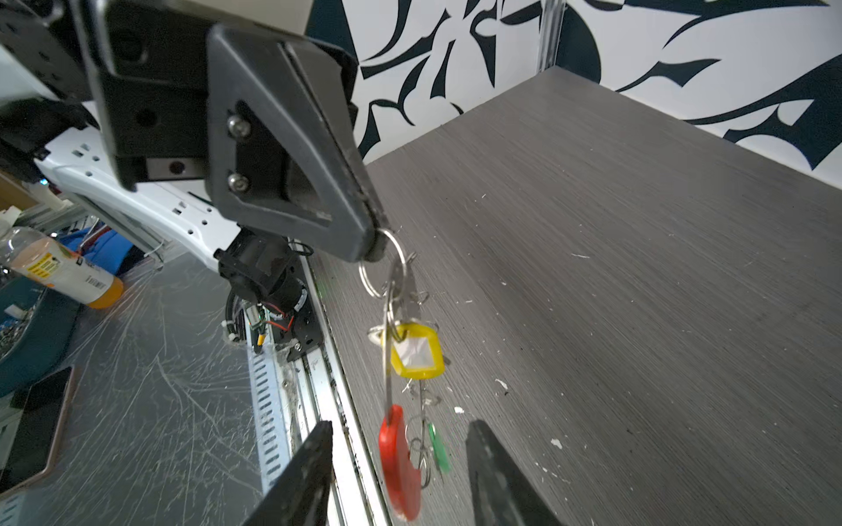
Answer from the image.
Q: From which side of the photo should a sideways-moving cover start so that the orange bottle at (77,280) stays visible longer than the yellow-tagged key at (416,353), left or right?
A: right
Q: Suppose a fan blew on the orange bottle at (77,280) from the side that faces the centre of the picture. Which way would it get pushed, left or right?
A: left
